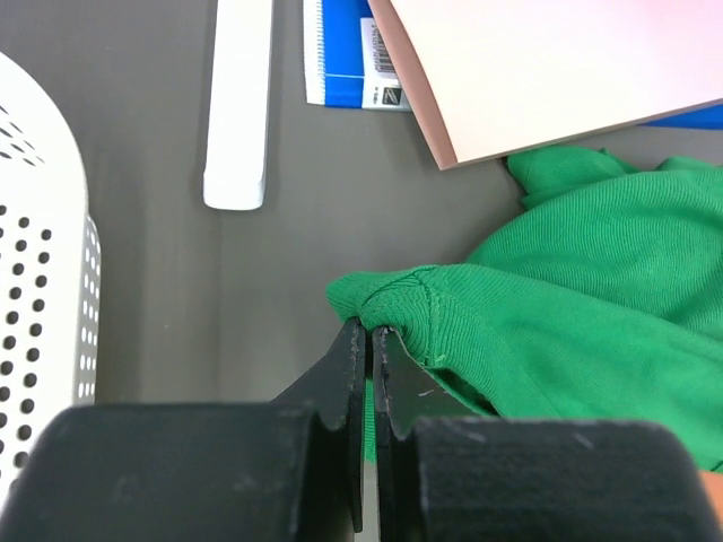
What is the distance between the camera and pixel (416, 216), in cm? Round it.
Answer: 26cm
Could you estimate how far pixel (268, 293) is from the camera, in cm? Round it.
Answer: 24cm
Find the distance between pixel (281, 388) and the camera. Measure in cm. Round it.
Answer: 23cm
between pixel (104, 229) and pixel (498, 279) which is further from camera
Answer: pixel (104, 229)
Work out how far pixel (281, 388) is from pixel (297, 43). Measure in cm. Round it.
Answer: 20cm
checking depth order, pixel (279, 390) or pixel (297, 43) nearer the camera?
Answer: pixel (279, 390)
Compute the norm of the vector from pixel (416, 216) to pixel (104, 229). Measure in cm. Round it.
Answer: 17cm
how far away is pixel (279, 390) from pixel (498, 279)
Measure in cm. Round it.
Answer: 13cm
